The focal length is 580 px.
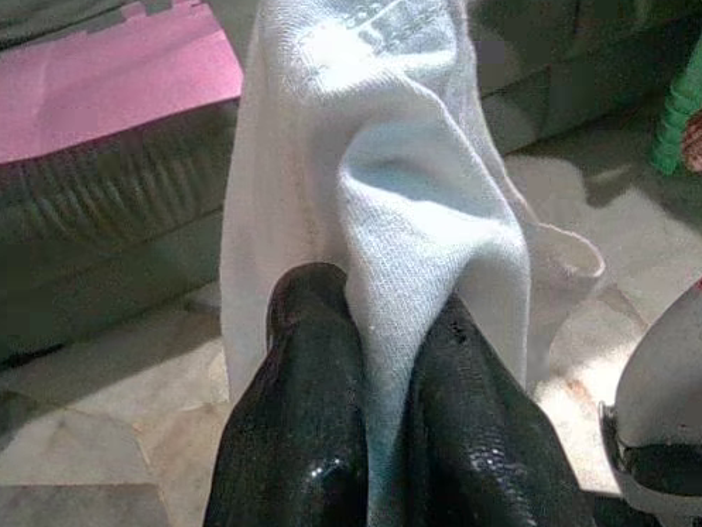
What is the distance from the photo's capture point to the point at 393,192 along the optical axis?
3.21 inches

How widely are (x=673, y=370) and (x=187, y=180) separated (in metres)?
0.60

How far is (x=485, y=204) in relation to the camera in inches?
3.66

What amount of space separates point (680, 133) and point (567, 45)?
264 mm

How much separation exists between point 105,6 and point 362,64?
1.10m

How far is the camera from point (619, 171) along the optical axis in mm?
1050

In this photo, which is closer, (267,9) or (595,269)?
(267,9)

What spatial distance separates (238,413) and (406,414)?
20 mm

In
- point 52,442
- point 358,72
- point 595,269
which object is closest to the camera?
point 358,72

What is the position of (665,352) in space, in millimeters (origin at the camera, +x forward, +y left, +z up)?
(374, -203, -58)

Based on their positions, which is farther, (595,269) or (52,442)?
(52,442)

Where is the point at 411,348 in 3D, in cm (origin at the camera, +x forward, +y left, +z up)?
(6.9, -0.7, -1.0)

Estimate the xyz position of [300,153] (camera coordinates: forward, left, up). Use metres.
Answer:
(0.088, 0.008, 0.017)

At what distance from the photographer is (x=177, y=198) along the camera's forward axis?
767 mm

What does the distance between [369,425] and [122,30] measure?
0.99 meters

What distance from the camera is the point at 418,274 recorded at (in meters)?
0.07

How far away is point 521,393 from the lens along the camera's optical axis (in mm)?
64

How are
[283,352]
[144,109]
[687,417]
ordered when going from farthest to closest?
[144,109]
[687,417]
[283,352]

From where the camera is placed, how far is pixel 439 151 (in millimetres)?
89

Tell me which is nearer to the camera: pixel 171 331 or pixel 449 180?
pixel 449 180

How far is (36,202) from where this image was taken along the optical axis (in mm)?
690

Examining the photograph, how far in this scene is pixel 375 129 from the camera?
84mm

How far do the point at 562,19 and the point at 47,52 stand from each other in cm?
80.5
